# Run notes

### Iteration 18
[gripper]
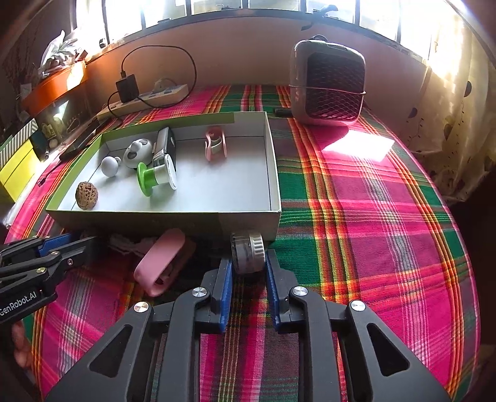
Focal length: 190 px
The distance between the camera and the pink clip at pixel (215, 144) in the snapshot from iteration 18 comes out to 19.8 cm.
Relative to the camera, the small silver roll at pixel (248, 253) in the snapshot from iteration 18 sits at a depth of 10.7 cm.

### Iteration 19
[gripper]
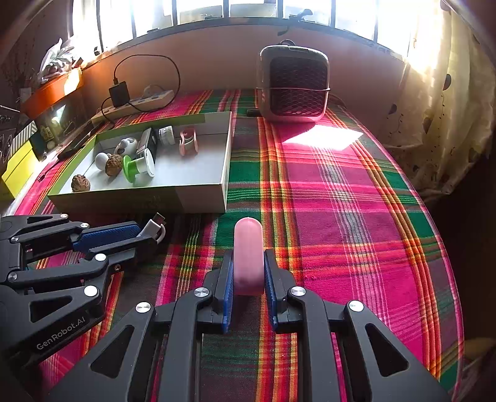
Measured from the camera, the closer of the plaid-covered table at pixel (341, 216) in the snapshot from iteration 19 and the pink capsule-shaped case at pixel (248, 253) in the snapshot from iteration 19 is the pink capsule-shaped case.
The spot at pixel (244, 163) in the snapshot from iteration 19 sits 21.5 cm from the camera.
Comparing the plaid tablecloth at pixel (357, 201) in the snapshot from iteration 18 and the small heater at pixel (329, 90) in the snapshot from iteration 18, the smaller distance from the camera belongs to the plaid tablecloth.
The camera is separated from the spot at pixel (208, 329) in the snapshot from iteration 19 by 6.5 cm.
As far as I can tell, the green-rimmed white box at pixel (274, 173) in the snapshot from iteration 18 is 13.6 cm from the camera.
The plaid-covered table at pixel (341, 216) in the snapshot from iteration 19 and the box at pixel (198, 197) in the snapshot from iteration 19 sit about 12.9 cm from each other.
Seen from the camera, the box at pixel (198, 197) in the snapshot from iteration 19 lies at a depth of 15.1 cm.
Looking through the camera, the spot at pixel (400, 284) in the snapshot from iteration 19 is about 11.4 cm away.
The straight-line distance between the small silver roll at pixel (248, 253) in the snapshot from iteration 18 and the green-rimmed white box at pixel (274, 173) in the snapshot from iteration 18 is 6.1 cm.
